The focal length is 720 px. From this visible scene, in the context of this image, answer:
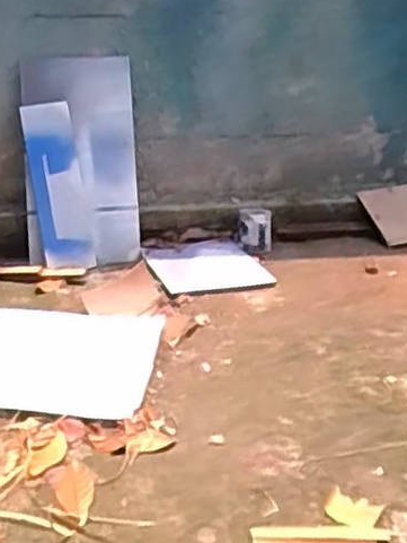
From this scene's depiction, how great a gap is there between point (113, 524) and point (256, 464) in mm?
296

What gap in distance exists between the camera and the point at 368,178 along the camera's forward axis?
254.6 cm

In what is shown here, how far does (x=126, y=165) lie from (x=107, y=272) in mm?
371

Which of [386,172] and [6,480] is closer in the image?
[6,480]

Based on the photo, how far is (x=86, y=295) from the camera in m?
1.945

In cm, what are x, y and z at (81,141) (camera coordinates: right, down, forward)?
(-36.9, -39.3, 214.1)

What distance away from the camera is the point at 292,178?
2.482 metres

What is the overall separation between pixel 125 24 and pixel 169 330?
0.995 m

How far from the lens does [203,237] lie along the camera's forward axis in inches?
91.62

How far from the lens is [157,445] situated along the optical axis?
141.2cm

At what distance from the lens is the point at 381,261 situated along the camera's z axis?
2.251 meters

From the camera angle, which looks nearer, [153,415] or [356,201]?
[153,415]

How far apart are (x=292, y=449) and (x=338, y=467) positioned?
0.091 metres

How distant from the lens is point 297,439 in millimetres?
1451

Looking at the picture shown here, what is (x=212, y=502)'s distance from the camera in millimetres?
1285

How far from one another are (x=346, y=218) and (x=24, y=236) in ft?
3.511

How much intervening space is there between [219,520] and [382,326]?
0.780 meters

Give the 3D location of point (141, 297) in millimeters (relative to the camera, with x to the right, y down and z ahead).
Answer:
(-165, 67, 1920)

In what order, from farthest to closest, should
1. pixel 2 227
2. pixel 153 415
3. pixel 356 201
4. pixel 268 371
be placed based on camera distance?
pixel 356 201, pixel 2 227, pixel 268 371, pixel 153 415

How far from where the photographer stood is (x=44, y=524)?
3.991 feet

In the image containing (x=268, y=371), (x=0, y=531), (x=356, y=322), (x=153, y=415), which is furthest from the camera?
(x=356, y=322)

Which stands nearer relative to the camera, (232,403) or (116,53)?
(232,403)

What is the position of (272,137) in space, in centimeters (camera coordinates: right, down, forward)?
(23.4, -45.7, 243.7)
